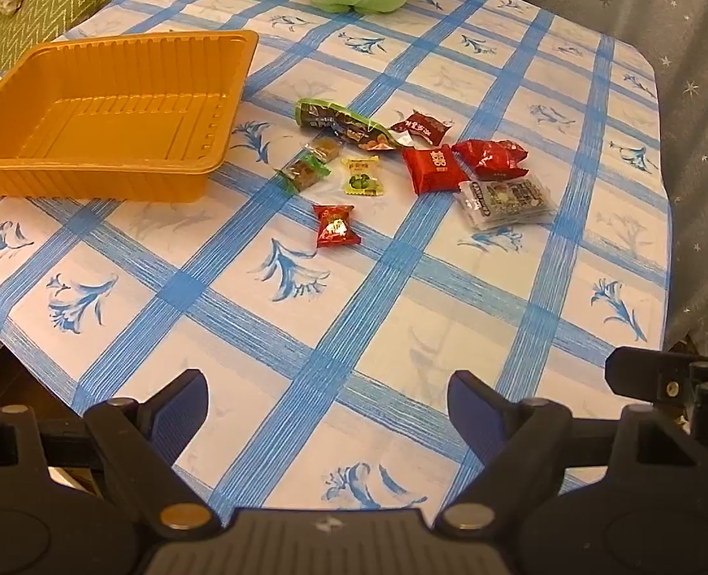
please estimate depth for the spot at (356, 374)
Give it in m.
0.310 m
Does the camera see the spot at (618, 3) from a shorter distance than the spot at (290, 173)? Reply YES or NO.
NO
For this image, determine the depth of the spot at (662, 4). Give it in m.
0.625 m
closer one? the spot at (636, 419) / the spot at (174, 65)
the spot at (636, 419)
